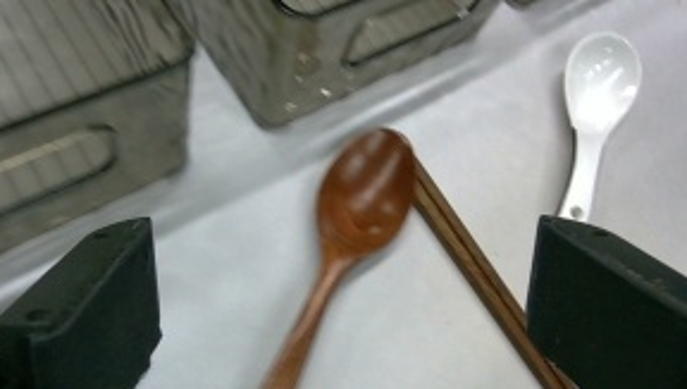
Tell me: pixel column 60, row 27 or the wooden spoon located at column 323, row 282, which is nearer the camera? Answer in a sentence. Between pixel column 60, row 27 and the wooden spoon located at column 323, row 282, the one more in the foreground is the wooden spoon located at column 323, row 282.
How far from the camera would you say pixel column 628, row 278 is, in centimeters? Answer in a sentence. The z-distance from the camera to pixel column 628, row 278 is 7.9 centimeters.
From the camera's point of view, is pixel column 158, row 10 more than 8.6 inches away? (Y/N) N
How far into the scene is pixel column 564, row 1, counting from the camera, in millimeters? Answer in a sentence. Measured from the camera, pixel column 564, row 1 is 342 millimeters away.
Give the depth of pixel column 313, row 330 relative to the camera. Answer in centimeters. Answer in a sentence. Measured from the camera, pixel column 313, row 330 is 19.7 centimeters away.
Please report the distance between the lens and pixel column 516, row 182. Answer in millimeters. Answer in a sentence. The camera is separated from pixel column 516, row 182 by 270 millimeters.
